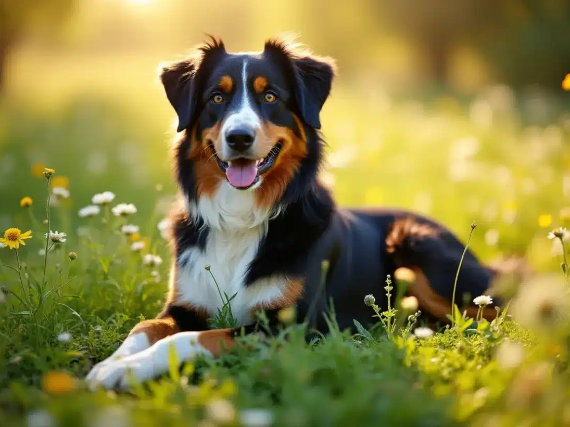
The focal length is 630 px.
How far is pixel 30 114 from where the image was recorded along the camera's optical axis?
11690 mm

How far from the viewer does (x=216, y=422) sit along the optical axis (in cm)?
229

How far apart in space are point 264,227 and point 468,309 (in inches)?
64.9

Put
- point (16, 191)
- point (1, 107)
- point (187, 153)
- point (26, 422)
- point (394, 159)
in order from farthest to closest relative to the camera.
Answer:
1. point (1, 107)
2. point (394, 159)
3. point (16, 191)
4. point (187, 153)
5. point (26, 422)

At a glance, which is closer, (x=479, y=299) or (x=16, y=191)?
(x=479, y=299)

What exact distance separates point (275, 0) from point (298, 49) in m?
13.9

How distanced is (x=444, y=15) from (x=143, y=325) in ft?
58.5

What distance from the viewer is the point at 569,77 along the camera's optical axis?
4528mm

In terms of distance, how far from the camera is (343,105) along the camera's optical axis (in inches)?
540

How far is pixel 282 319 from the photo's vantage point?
10.9 ft

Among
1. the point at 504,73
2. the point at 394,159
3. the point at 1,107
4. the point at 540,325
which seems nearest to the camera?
the point at 540,325

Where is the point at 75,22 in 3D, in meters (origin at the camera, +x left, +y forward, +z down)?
(4.14, 12.47, -3.77)

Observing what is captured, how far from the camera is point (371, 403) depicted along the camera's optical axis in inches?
96.3

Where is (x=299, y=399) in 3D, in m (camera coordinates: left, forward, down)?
(-0.05, 2.45, 0.72)

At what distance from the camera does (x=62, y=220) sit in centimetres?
545

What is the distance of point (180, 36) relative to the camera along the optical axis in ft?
56.7

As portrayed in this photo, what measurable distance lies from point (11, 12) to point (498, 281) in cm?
1065

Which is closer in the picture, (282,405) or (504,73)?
(282,405)

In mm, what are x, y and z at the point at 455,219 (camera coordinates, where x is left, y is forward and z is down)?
(-1967, 7329, 66)

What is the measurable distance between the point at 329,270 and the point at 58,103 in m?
10.0

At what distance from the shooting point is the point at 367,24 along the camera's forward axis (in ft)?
63.1

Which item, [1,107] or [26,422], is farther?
[1,107]

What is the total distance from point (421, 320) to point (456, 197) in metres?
4.04
